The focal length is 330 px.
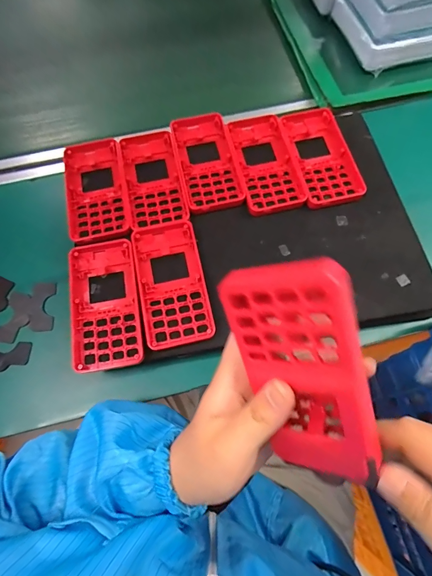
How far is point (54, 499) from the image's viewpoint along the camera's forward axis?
24.5 cm

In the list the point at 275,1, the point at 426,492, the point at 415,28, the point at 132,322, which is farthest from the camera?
the point at 275,1

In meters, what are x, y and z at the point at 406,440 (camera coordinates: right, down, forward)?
(0.107, 0.086, 0.183)

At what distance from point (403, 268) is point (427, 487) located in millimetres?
217

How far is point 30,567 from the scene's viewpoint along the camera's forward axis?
0.592 feet

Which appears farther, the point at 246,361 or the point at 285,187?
the point at 285,187

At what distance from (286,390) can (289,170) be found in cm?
27.3

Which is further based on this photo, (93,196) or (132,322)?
(93,196)

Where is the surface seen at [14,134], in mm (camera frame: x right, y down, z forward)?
(-416, -317, 675)

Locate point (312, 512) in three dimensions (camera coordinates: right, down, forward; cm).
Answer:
(11.7, 27.2, 39.6)

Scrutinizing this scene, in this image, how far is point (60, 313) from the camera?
0.363 meters

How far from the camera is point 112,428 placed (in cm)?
23.3

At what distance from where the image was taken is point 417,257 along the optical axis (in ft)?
1.088

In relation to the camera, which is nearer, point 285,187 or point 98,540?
point 98,540

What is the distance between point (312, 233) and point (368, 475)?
0.233 m

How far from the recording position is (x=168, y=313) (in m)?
0.312

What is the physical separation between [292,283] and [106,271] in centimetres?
22.6

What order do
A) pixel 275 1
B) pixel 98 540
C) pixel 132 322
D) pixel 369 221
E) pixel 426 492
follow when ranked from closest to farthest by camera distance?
pixel 426 492
pixel 98 540
pixel 132 322
pixel 369 221
pixel 275 1

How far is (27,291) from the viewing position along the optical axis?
14.34 inches

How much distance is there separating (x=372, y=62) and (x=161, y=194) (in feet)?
1.121

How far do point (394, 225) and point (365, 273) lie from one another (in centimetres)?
6.8

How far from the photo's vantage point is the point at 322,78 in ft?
1.474

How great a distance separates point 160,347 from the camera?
0.973 ft
